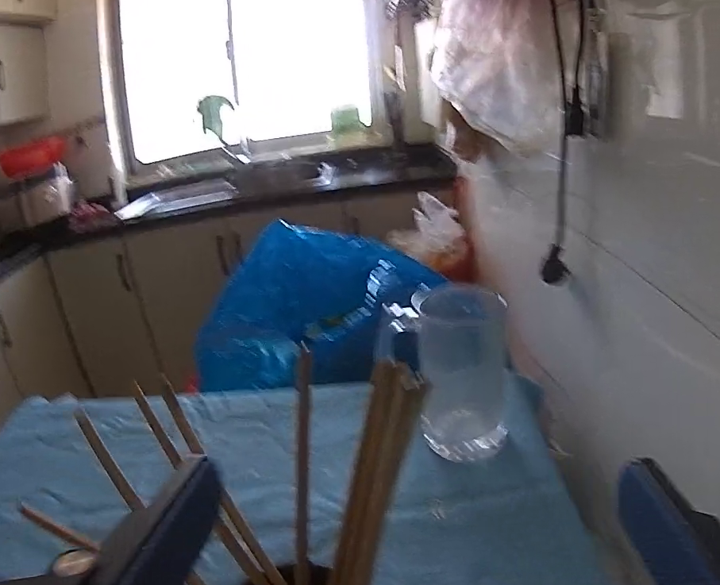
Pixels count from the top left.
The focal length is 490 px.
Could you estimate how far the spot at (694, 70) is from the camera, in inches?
11 in.
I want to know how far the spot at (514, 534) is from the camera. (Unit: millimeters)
345 mm.
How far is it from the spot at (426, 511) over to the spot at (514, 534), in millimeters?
79 mm.
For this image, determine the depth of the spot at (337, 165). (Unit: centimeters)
180 cm.
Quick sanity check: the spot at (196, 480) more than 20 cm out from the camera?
No.
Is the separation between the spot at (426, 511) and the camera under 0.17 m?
No.
